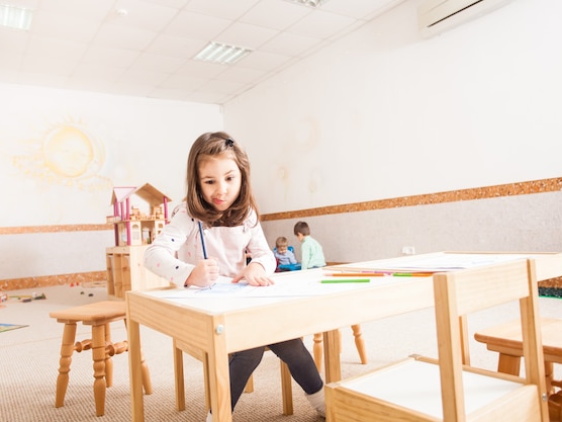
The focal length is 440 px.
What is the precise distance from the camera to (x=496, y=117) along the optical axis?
11.9ft

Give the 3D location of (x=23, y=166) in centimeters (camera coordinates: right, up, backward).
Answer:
(-334, 58, -573)

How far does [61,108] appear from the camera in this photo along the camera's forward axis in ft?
19.8

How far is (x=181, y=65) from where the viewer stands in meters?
5.52

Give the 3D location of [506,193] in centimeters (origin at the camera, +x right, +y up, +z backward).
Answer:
(183, 14, -361)

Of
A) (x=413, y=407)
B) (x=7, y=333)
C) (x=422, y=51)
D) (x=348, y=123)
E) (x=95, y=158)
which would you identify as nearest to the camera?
(x=413, y=407)

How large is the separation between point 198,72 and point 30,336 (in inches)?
156

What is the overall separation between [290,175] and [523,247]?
3.11 meters

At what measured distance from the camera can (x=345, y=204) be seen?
201 inches

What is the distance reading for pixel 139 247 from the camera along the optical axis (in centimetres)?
399

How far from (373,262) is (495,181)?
274 cm

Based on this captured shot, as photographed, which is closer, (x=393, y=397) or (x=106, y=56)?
(x=393, y=397)

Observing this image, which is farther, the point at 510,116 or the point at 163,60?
the point at 163,60

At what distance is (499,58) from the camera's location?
3579mm

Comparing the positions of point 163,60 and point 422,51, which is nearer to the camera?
point 422,51

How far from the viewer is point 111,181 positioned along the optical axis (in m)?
6.31

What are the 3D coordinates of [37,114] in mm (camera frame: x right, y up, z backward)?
(-3235, 1277, -5877)

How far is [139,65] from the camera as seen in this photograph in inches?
214

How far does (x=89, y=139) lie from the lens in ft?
20.3

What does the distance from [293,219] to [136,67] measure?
2764mm

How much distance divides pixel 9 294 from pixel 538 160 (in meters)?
5.74

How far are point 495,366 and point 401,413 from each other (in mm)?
1247

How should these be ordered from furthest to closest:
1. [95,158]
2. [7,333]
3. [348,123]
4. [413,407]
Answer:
1. [95,158]
2. [348,123]
3. [7,333]
4. [413,407]
